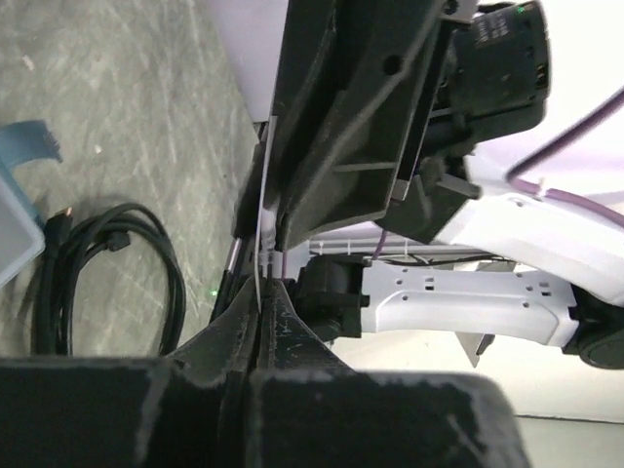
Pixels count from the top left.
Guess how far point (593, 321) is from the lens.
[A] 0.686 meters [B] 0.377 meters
[B]
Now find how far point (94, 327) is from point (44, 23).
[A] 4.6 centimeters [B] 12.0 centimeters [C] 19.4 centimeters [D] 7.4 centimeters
[C]
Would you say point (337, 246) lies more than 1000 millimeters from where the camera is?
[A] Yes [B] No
[B]
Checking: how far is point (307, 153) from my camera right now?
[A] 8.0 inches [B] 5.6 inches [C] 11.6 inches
[B]
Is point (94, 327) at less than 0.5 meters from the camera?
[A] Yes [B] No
[A]
